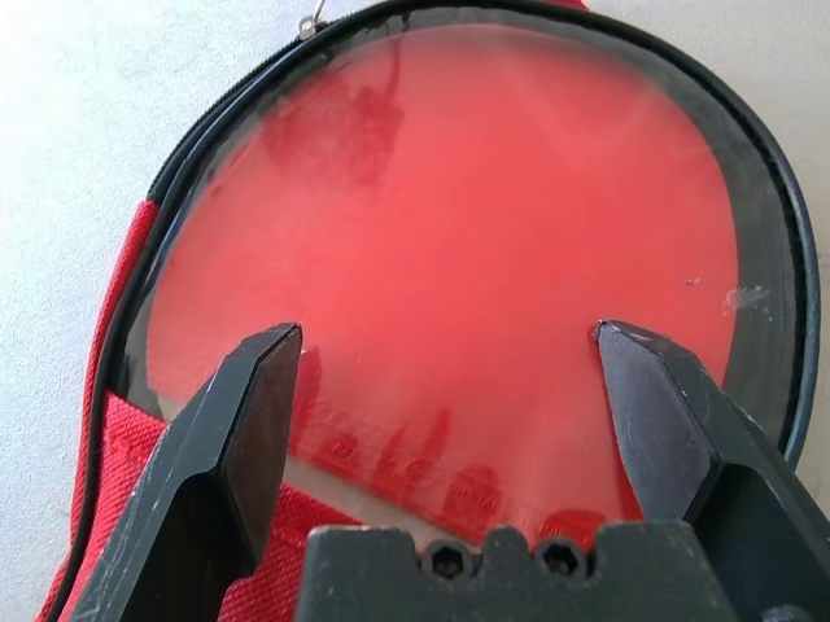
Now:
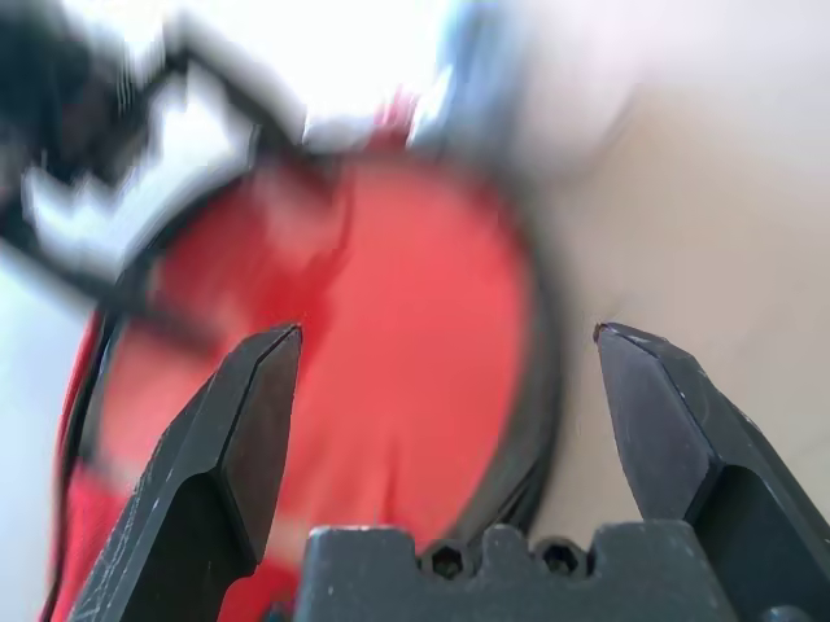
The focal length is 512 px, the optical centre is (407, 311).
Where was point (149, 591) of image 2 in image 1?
on the gripper
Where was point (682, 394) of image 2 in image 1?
on the gripper
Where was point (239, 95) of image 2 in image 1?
out of view
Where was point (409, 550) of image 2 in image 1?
on the gripper
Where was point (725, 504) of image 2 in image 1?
on the gripper
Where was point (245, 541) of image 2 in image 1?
on the gripper
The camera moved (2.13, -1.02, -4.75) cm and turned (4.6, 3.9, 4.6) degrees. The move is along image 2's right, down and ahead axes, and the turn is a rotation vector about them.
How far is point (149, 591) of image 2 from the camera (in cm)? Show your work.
Same point in image 1: it moves with the camera, so can't triangulate
Estimated depth: about 6.2 cm
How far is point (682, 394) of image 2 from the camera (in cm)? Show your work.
Same point in image 1: it moves with the camera, so can't triangulate
Estimated depth: about 8.8 cm
